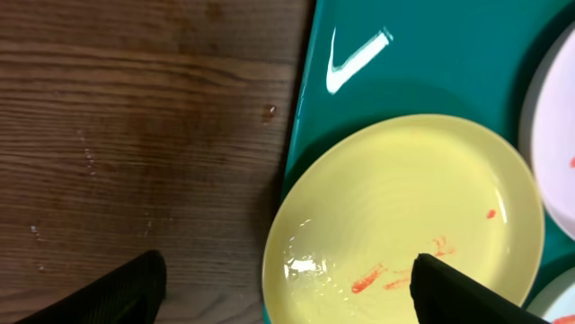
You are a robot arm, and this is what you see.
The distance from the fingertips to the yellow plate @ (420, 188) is 13.4 centimeters.
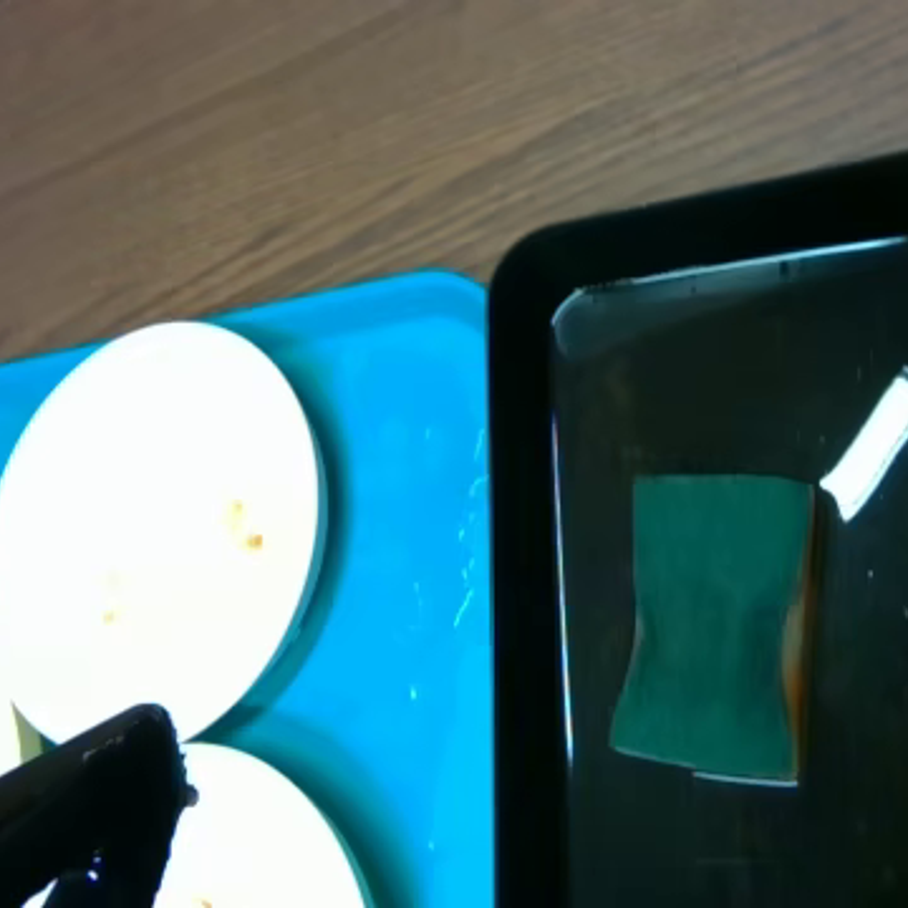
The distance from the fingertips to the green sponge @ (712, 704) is 16.6 centimeters.
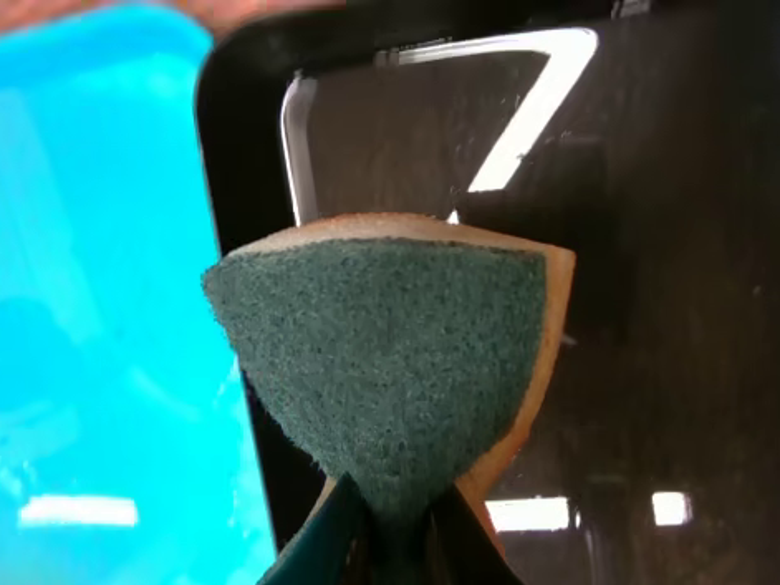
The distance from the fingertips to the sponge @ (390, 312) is 3.8 centimeters.
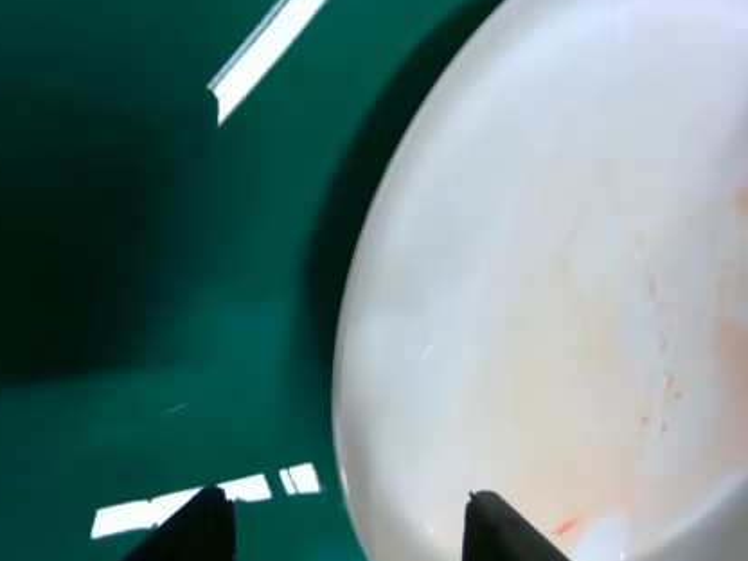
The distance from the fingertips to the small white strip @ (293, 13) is 9.0 centimeters.
